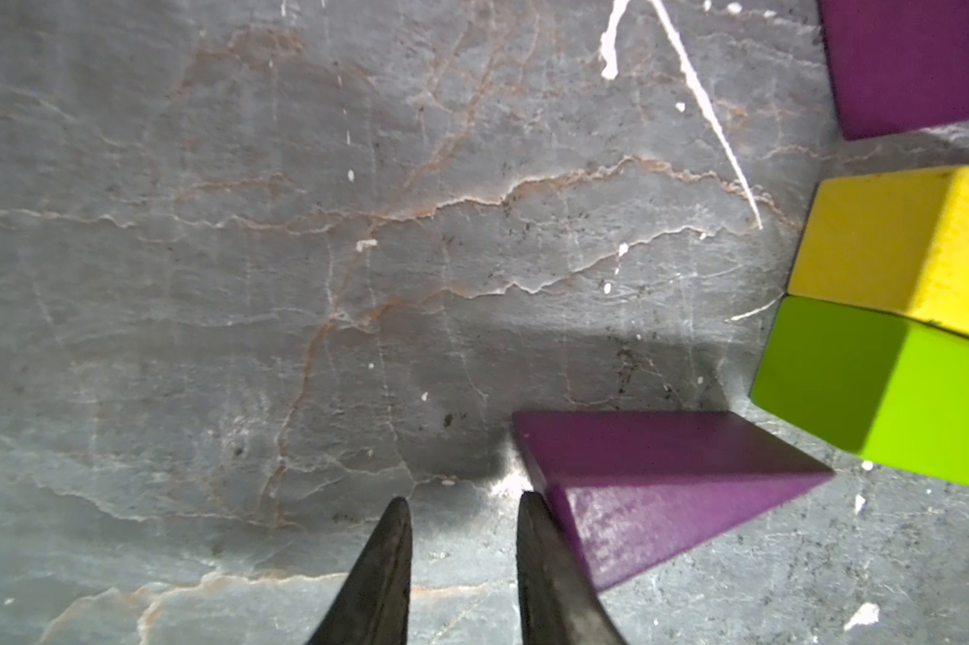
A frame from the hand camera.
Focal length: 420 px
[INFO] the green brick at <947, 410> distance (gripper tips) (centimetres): 10.6
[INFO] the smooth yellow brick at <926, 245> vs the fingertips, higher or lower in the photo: higher
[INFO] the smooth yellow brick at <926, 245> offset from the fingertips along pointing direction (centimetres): 1.6
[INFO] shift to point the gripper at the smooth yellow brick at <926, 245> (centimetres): 9.4 to the right / 5.8 up
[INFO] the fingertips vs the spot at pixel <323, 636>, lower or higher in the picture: higher
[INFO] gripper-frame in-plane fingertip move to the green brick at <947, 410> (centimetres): 10.2 to the right / 2.7 up
